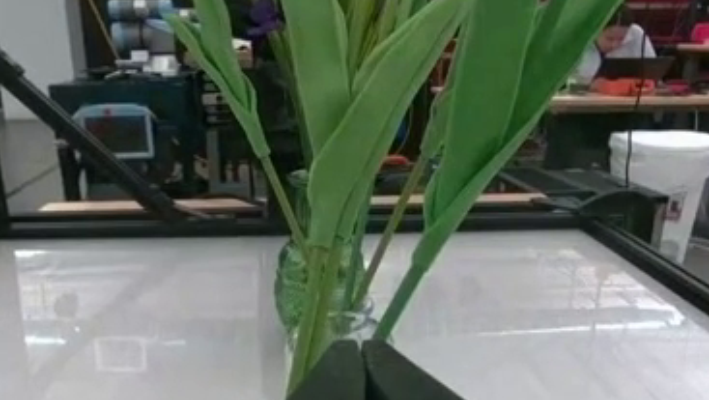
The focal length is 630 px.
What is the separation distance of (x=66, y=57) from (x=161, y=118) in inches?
106.42

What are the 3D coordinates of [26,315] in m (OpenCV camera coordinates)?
(-0.290, 0.102, 0.521)

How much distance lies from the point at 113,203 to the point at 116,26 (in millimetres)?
2096

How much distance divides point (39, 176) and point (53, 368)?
3.994 m

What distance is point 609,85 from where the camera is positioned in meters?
3.336

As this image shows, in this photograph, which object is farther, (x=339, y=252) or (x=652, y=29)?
(x=652, y=29)

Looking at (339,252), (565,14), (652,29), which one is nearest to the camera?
(565,14)

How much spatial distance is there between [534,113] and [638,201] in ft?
2.269

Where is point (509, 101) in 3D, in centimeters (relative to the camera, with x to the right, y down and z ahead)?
(3.8, -2.4, 16.1)

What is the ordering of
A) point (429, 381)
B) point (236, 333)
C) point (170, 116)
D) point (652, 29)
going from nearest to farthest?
point (429, 381), point (236, 333), point (170, 116), point (652, 29)

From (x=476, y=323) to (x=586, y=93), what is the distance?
118.78 inches

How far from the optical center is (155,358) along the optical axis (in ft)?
1.507

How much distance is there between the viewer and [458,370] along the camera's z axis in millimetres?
455

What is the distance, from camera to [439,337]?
505 mm

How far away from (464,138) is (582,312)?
17.36 inches

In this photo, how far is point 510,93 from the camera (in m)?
0.160

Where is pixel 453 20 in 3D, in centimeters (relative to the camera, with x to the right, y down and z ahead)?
(3.4, -6.2, 22.8)

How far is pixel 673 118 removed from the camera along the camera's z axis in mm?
3485

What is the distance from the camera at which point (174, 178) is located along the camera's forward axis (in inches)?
115.43

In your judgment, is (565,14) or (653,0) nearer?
(565,14)

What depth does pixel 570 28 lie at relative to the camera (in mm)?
165

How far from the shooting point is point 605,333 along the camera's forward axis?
52.0cm
